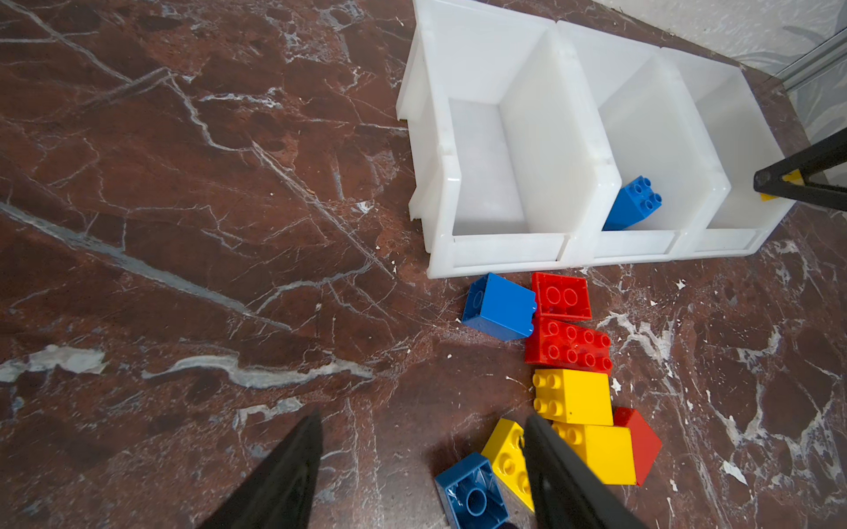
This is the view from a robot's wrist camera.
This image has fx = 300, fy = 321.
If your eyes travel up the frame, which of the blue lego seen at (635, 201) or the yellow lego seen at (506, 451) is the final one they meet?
the blue lego
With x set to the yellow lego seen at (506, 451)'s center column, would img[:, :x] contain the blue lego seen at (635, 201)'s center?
no
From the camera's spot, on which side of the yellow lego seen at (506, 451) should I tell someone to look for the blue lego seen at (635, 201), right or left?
right
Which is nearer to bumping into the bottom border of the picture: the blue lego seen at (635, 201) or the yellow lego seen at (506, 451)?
the yellow lego
